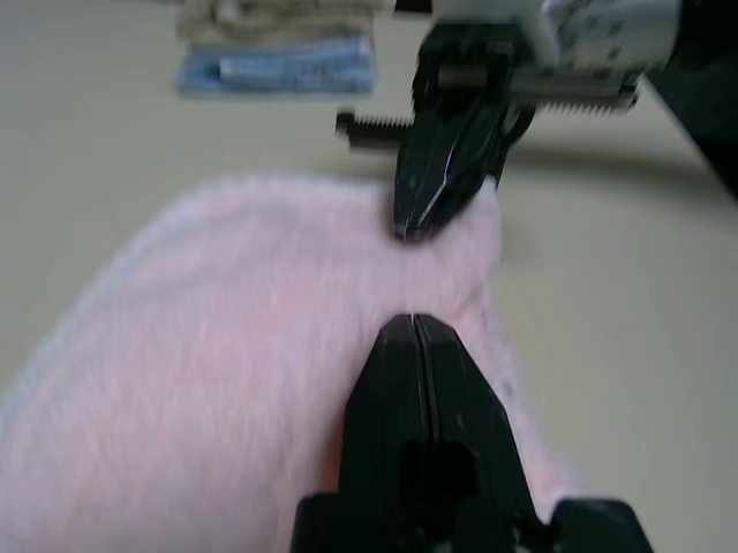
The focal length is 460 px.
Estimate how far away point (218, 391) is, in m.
0.109
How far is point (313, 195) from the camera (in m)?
0.165
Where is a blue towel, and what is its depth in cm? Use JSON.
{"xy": [337, 66], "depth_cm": 38.7}
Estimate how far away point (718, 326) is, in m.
0.199
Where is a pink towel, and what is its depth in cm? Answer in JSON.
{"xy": [173, 419], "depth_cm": 10.1}
